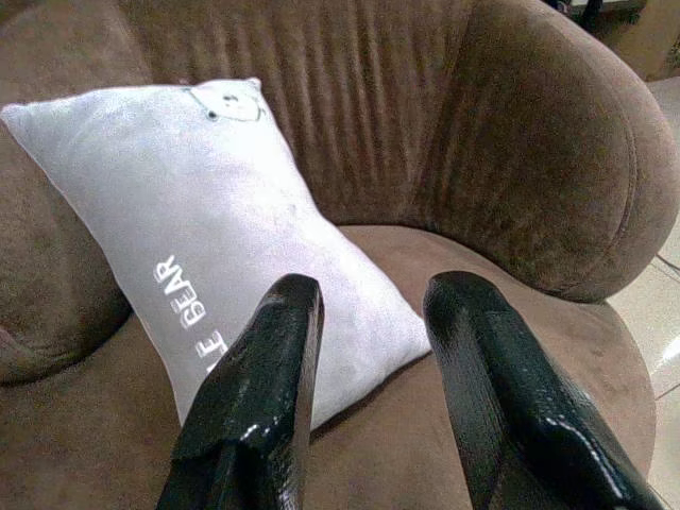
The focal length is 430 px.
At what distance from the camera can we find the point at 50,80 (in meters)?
0.46

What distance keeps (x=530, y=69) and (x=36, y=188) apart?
1.899 ft

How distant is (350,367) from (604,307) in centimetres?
43.1

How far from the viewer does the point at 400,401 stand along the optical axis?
17.44 inches

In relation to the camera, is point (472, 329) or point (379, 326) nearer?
point (472, 329)

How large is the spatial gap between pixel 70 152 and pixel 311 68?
12.72 inches

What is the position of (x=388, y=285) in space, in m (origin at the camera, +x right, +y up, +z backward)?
(0.046, -0.032, -0.450)

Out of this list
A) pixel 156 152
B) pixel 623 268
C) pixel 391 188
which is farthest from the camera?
pixel 391 188

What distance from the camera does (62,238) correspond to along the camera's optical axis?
1.463ft

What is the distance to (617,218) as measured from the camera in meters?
0.51

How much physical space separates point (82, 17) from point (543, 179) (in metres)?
0.58

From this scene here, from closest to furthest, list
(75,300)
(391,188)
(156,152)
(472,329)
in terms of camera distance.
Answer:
(472,329), (156,152), (75,300), (391,188)

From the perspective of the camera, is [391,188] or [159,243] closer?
[159,243]

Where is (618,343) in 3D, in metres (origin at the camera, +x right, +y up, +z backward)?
(0.352, -0.114, -0.555)

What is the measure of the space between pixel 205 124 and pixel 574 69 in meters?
0.44

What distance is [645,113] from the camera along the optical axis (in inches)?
19.86

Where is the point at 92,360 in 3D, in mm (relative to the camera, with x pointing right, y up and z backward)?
(-287, -121, -495)

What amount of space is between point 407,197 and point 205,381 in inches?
25.09

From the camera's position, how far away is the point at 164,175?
1.299 ft

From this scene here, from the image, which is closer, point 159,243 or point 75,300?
point 159,243

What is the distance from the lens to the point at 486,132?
23.26 inches

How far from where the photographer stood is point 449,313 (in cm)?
8.5

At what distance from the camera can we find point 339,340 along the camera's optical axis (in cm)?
37.0
